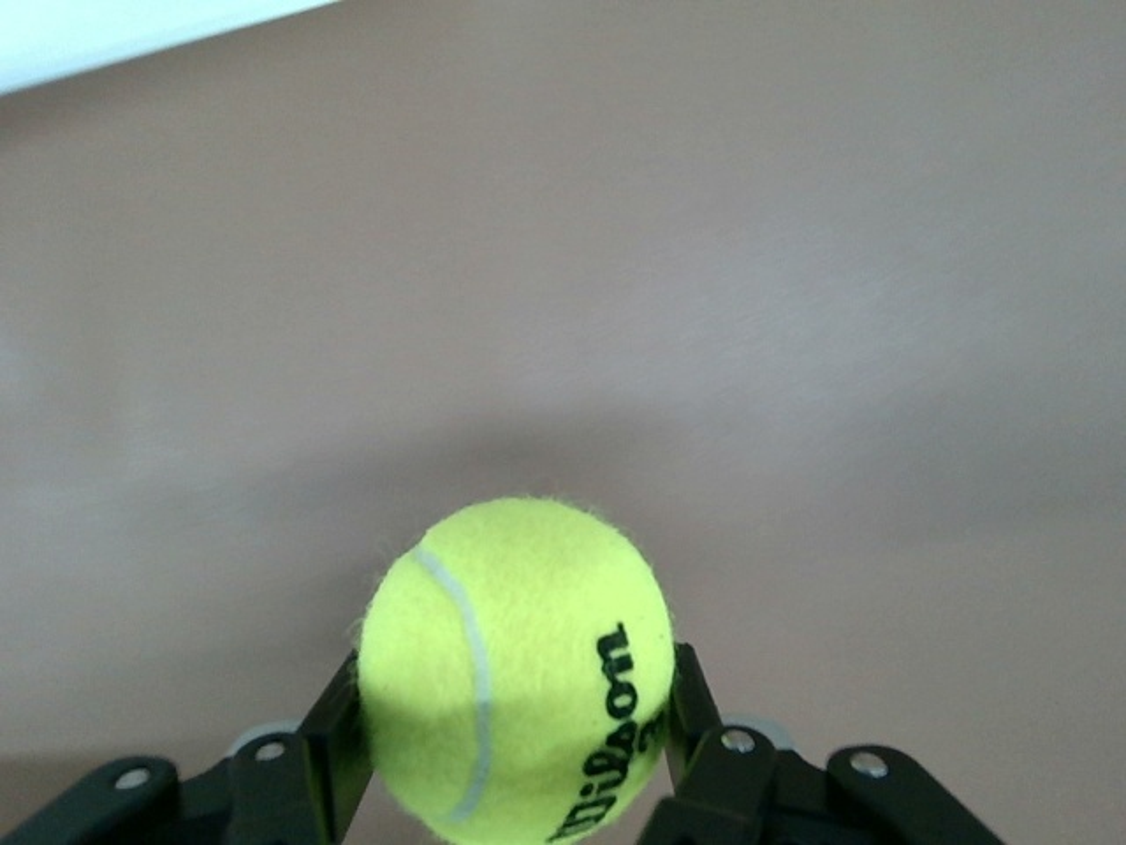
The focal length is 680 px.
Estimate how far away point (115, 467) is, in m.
0.368
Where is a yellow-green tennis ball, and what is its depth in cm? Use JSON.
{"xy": [514, 678], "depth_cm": 12.0}
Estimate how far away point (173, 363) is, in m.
0.363
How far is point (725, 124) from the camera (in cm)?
33.4
